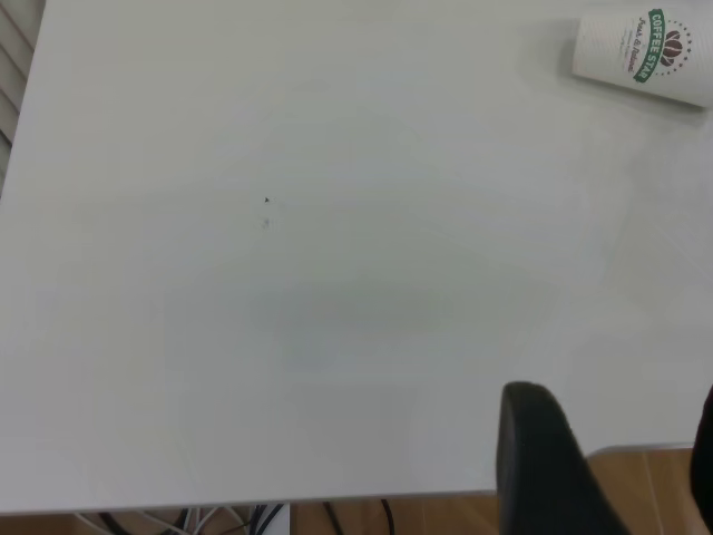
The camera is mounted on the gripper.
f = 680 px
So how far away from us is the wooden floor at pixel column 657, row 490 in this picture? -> I'd say 1.019 m.
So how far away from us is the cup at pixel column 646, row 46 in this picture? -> I'd say 0.540 m.
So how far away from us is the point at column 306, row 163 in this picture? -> I'd say 0.564 m.
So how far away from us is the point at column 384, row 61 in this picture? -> I'd say 0.605 m.
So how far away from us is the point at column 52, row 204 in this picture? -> I'd say 0.556 m.
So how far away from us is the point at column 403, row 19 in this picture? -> I'd say 0.625 m.
